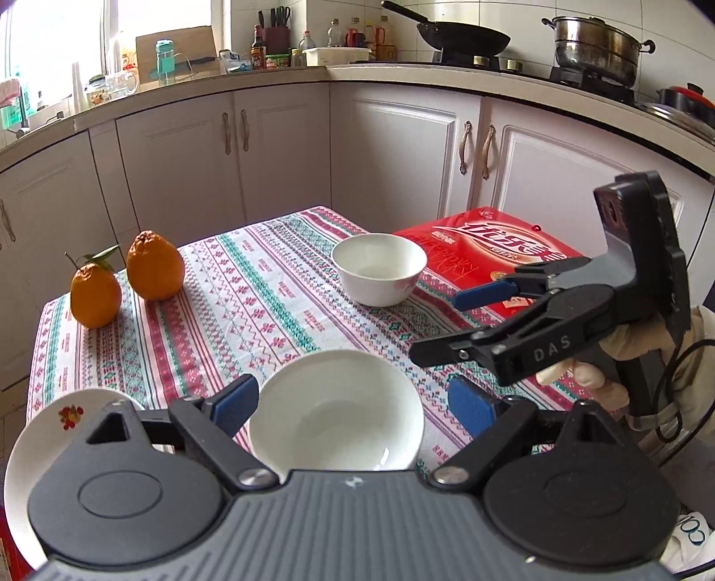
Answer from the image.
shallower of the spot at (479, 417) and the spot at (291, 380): the spot at (479, 417)
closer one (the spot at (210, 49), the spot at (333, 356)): the spot at (333, 356)
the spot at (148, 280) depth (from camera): 35.9 centimetres
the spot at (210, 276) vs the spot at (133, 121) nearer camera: the spot at (210, 276)
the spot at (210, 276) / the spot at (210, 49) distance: 125.3 centimetres
